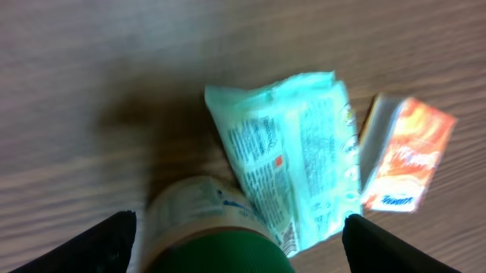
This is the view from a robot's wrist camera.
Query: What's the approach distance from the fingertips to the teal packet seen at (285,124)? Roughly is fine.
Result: The teal packet seen at (285,124): 5 cm.
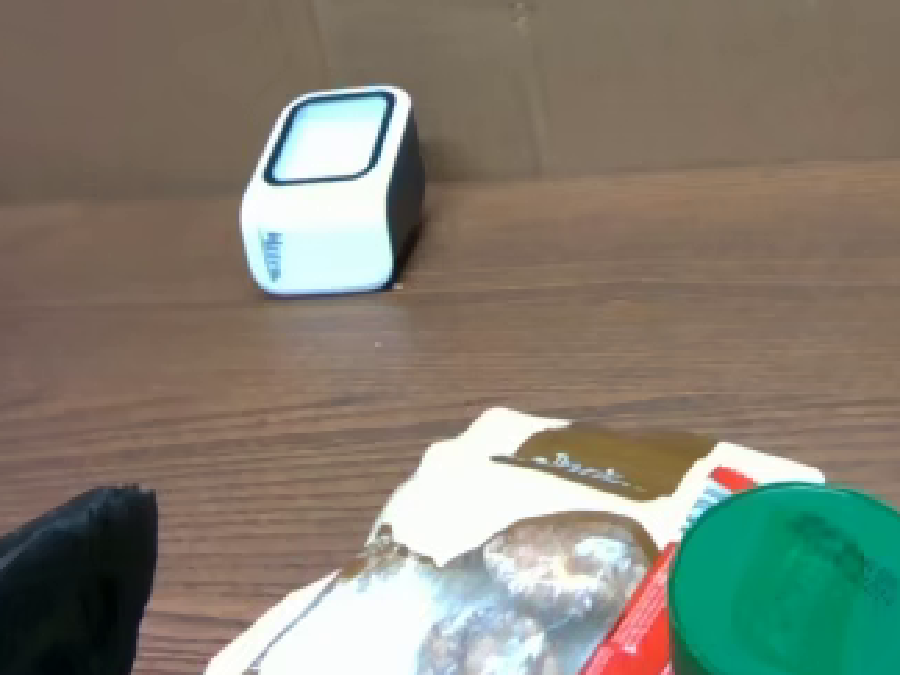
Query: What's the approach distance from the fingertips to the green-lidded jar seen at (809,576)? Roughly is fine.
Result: The green-lidded jar seen at (809,576): 8 cm.
